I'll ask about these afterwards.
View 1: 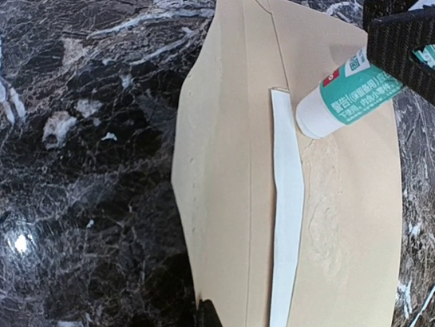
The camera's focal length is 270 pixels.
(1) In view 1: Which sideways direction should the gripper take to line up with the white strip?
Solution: Right.
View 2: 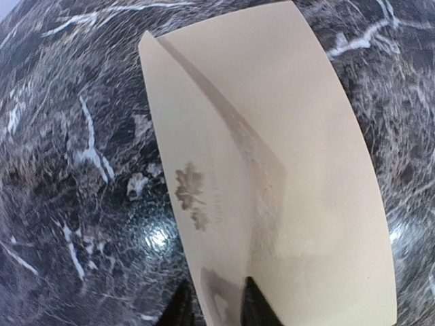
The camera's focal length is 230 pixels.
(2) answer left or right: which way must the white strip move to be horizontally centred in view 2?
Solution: Right.
